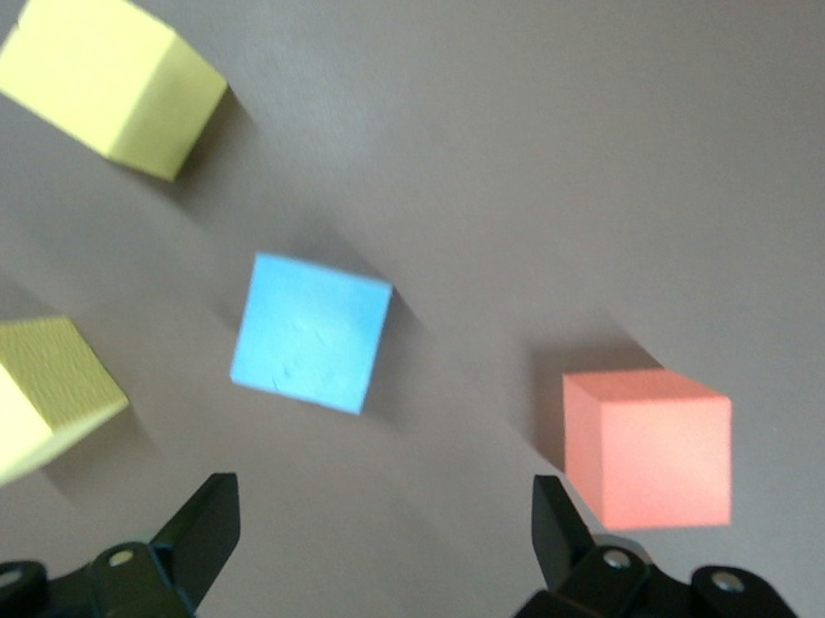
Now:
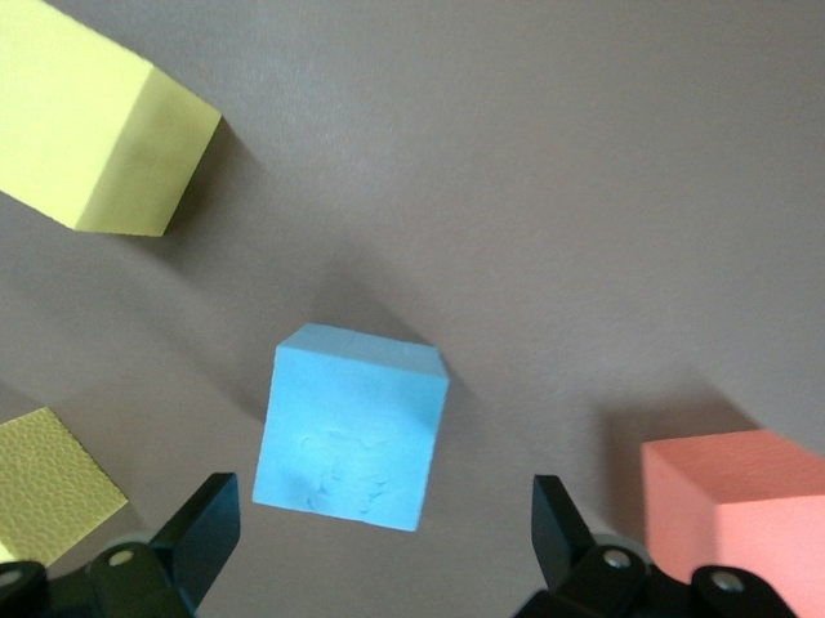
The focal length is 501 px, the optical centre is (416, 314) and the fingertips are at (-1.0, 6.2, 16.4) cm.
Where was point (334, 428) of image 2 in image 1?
[297, 323]
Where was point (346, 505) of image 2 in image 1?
[304, 387]
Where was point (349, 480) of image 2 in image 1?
[308, 367]
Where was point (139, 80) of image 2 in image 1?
[164, 44]
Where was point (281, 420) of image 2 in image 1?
[255, 312]
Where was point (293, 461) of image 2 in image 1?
[263, 347]
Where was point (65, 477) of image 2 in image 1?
[79, 370]
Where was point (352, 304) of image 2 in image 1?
[325, 243]
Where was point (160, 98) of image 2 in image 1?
[179, 61]
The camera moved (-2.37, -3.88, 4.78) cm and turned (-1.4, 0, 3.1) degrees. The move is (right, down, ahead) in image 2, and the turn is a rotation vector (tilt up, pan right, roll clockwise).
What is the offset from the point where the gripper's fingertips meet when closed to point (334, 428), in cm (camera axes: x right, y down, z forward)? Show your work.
Match in image 1: (297, 323)
Lens distortion: small
With the camera's turn undone = (297, 323) rotated by (1.4, 0, -3.1) degrees = (297, 317)
Shift in y = 317 - 428 = -111 px
Pixels from centre = 317 - 314 = 3 px
Depth = (focal length * move down - pixels from centre * move ahead) / shift = (501 * (-3.88) - 3 * 4.78) / (-111) = (-1943.88 - 14.34) / (-111) = -1958.22 / (-111) = 17.6 cm
Right of the camera = (x - centre x) * depth / focal length = (334 - 416) * 17.6 / 501 = -2.9 cm
Down from the camera = (y - centre y) * depth / focal length = (428 - 314) * 17.6 / 501 = 4.0 cm
Offset = (right, down, depth) - fingertips = (-2.9, 4.0, 17.6) - (-1.0, 6.2, 16.4) = (-1.9, -2.2, 1.2) cm
If I closed now, would that point be between the fingertips? no
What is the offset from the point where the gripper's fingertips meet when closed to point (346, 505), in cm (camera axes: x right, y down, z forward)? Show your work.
Match in image 1: (304, 387)
Lens distortion: small
With the camera's turn undone = (304, 387) rotated by (1.4, 0, -3.1) degrees = (308, 380)
Shift in y = 380 - 505 = -125 px
Pixels from centre = 380 - 314 = 66 px
Depth = (focal length * move down - pixels from centre * move ahead) / shift = (501 * (-3.88) - 66 * 4.78) / (-125) = (-1943.88 - 315.48) / (-125) = -2259.36 / (-125) = 18.1 cm
Right of the camera = (x - centre x) * depth / focal length = (346 - 416) * 18.1 / 501 = -2.5 cm
Down from the camera = (y - centre y) * depth / focal length = (505 - 314) * 18.1 / 501 = 6.9 cm
Offset = (right, down, depth) - fingertips = (-2.5, 6.9, 18.1) - (-1.0, 6.2, 16.4) = (-1.5, 0.7, 1.7) cm
If I closed now, would that point be between the fingertips? no
